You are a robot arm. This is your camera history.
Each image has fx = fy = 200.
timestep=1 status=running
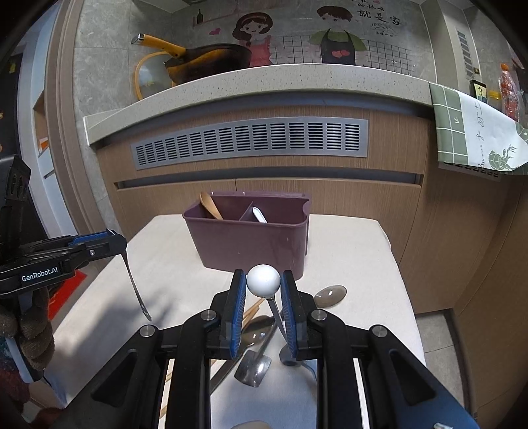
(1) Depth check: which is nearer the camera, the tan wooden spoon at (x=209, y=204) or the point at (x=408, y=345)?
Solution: the point at (x=408, y=345)
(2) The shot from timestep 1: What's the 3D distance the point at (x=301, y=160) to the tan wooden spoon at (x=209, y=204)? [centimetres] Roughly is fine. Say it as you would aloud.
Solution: twenty-one centimetres
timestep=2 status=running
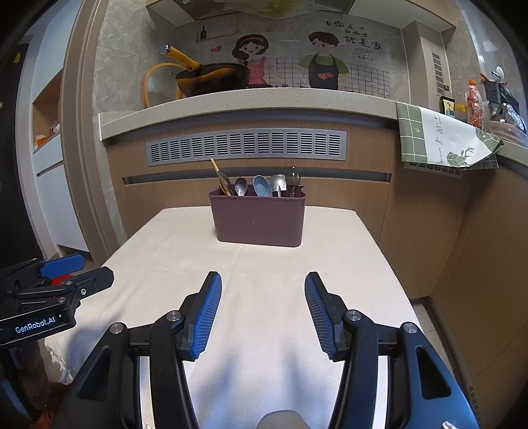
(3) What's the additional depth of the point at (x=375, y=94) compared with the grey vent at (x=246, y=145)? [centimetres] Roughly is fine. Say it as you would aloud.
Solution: thirty-one centimetres
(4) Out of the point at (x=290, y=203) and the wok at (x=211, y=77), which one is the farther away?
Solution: the wok at (x=211, y=77)
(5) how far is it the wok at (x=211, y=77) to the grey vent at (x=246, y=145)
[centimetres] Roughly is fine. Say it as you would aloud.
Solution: thirty-five centimetres
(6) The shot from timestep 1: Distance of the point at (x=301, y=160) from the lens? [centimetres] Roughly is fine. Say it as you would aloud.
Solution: forty centimetres
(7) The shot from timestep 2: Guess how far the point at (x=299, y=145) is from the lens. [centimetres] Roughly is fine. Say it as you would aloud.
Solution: fifty centimetres
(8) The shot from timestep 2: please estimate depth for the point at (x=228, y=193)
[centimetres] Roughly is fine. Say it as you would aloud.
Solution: forty-two centimetres
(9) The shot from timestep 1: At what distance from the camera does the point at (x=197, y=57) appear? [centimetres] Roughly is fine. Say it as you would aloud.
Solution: forty-four centimetres
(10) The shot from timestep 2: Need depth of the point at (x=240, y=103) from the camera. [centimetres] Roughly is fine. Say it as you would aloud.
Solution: forty-four centimetres
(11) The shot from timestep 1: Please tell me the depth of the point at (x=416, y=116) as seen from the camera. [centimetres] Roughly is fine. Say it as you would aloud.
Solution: twenty-nine centimetres
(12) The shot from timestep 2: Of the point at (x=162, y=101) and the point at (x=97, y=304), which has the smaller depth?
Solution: the point at (x=97, y=304)
